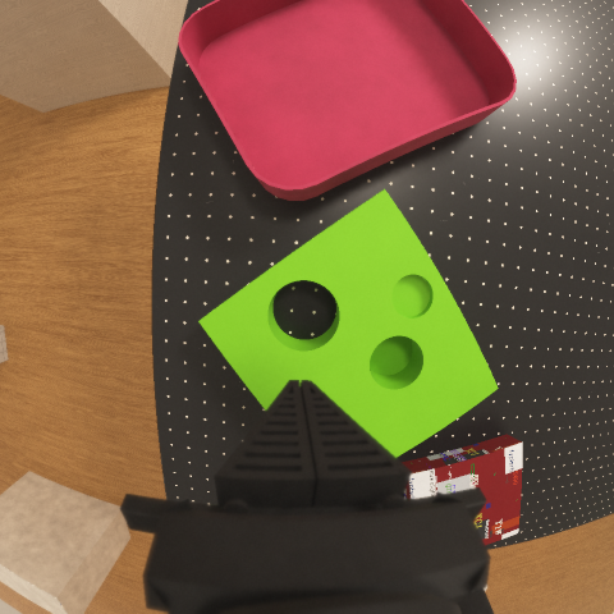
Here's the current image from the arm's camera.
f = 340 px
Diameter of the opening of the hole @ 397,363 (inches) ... 1.6
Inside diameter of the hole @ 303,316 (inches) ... 1.9
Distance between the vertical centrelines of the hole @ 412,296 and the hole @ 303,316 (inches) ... 3.0
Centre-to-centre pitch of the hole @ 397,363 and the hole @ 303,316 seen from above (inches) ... 2.9
